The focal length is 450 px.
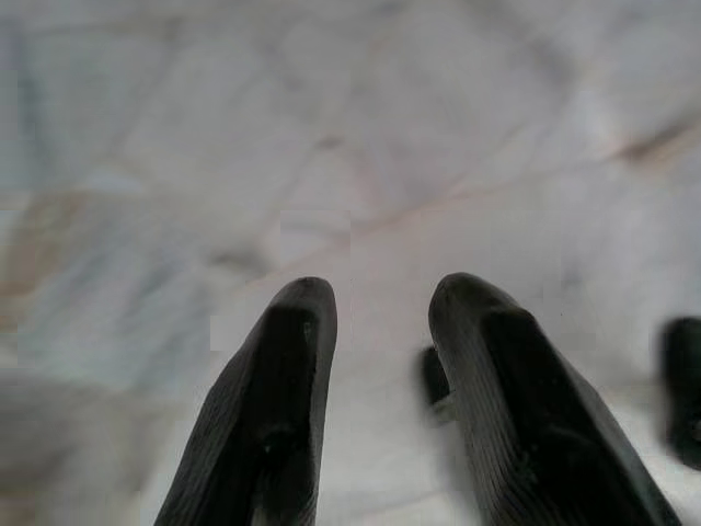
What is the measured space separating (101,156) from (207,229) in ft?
0.845

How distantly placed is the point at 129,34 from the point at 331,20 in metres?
0.396

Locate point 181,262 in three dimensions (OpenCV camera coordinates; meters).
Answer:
(-0.313, -0.005, 0.805)

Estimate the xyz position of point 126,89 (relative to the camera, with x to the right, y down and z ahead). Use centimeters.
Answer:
(-43.5, -33.6, 84.5)

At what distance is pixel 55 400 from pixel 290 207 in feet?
1.874

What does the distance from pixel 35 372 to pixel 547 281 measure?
922 mm

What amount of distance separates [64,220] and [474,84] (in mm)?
798

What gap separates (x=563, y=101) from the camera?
2.577 ft

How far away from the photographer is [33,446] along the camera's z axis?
83.4 cm

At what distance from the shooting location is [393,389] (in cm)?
66.6

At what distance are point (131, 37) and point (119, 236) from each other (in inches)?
15.33

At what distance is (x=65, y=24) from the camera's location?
88.2 cm

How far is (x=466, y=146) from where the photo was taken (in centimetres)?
77.7

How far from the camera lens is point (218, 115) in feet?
2.688

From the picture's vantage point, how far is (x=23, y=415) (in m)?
0.837

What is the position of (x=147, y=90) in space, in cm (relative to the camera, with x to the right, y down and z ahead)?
(-39.3, -33.1, 83.9)

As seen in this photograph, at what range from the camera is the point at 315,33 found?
32.21 inches

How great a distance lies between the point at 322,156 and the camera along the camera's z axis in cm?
79.4
